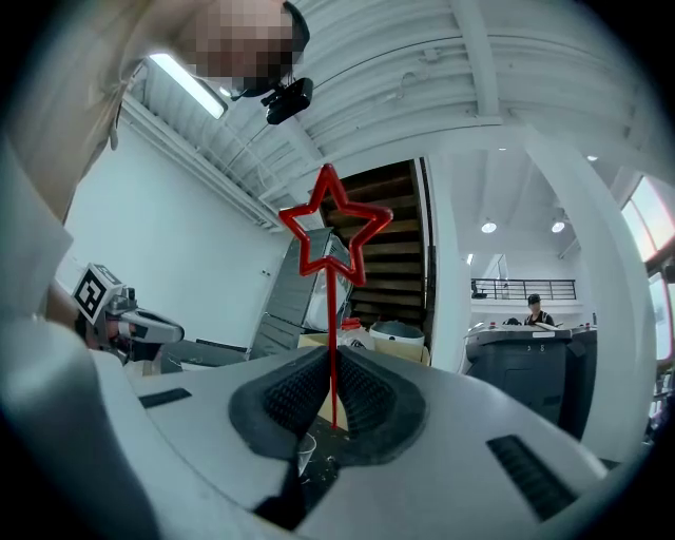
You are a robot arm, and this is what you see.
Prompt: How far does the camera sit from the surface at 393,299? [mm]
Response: Depth: 2359 mm.

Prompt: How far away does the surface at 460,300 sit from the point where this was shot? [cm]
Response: About 61.8 cm.

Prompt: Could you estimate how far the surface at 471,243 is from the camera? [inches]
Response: Somewhere near 142.5 in.

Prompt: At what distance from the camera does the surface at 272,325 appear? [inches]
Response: It's 48.1 in away.

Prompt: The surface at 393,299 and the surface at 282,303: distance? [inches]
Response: Roughly 68.6 in in a straight line.

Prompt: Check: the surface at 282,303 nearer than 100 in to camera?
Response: yep

